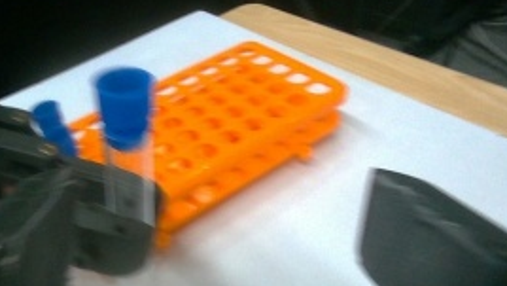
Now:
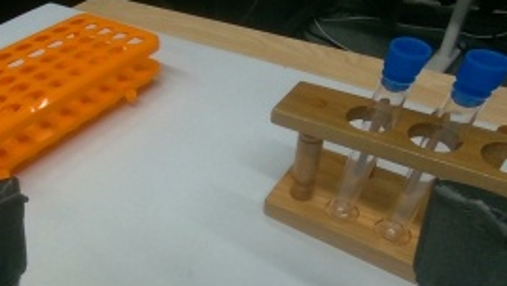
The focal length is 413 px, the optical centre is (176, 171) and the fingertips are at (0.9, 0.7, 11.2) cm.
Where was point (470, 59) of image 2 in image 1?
out of view
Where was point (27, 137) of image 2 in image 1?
[191, 196]
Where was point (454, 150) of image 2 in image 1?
out of view
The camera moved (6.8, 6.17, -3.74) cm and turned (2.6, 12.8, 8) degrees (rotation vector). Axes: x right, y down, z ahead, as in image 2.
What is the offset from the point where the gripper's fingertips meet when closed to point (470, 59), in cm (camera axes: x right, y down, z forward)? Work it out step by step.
Same point in image 1: out of view, so can't triangulate
Depth ≈ 16.1 cm
Right of the camera = (x - centre x) × depth / focal length = (470 - 176) × 16.1 / 413 = 11.5 cm
Down from the camera = (y - centre y) × depth / focal length = (59 - 171) × 16.1 / 413 = -4.4 cm
From the fingertips = (right, down, depth) - fingertips = (11.5, -4.4, 16.1) - (0.9, 0.7, 11.2) = (10.6, -5.1, 4.9) cm
Between the fingers? no
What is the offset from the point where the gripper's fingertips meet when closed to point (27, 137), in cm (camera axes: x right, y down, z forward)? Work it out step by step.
Same point in image 1: (191, 196)
Lens distortion: small
With the camera's turn undone = (191, 196) rotated by (-2.6, -12.8, -8) degrees = (103, 220)
Shift in y = 220 - 137 = 83 px
Pixels from centre = 220 - 171 = 49 px
Depth = (focal length × move down - pixels from centre × move ahead) / shift = (413 × 6.17 - 49 × (-3.74)) / 83 = (2548.21 - (-183.26)) / 83 = 2731.47 / 83 = 32.9 cm
Right of the camera = (x - centre x) × depth / focal length = (27 - 176) × 32.9 / 413 = -11.9 cm
Down from the camera = (y - centre y) × depth / focal length = (137 - 171) × 32.9 / 413 = -2.7 cm
From the fingertips = (right, down, depth) - fingertips = (-11.9, -2.7, 32.9) - (0.9, 0.7, 11.2) = (-12.8, -3.4, 21.7) cm
Between the fingers? no
